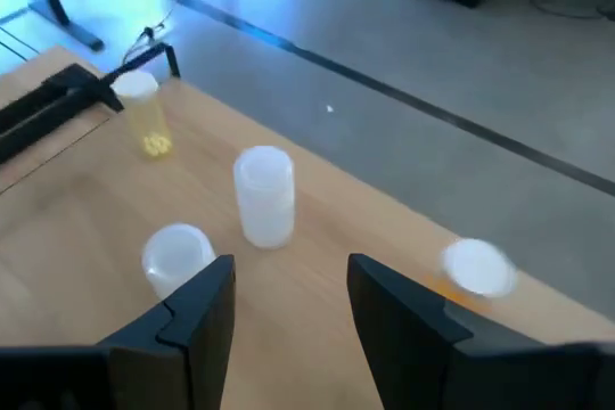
0.048 m wide hole, the yellow bottle pass or not
Yes
Can you tell me which is farther away, the yellow bottle or the white cap seen at x=478, y=268?
The yellow bottle
Distance, the yellow bottle seen at x=134, y=85 to the white cap seen at x=478, y=268?
0.214 m
